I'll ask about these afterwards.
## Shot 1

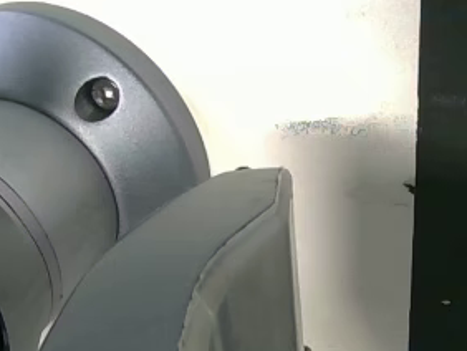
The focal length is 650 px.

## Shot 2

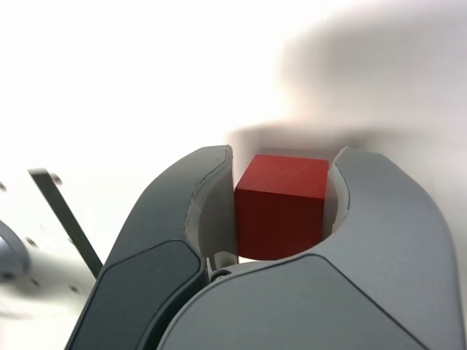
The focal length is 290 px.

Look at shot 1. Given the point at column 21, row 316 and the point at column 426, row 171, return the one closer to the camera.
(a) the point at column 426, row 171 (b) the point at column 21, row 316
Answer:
(b) the point at column 21, row 316
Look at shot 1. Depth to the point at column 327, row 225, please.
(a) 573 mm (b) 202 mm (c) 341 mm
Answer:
(b) 202 mm
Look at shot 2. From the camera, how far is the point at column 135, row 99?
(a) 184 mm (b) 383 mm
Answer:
(a) 184 mm
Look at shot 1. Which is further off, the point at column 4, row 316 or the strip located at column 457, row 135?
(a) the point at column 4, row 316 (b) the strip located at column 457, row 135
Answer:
(b) the strip located at column 457, row 135
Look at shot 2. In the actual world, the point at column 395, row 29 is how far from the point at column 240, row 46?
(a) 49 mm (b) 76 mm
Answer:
(b) 76 mm
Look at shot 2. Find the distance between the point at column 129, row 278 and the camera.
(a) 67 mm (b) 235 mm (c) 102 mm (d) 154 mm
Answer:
(a) 67 mm
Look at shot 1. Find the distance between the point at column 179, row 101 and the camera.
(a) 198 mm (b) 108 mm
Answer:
(a) 198 mm
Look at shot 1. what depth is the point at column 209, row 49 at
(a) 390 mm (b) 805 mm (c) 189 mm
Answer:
(c) 189 mm
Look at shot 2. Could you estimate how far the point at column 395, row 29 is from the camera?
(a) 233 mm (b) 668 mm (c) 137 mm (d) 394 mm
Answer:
(c) 137 mm
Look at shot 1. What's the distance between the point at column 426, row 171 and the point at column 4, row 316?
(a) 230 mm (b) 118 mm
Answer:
(b) 118 mm
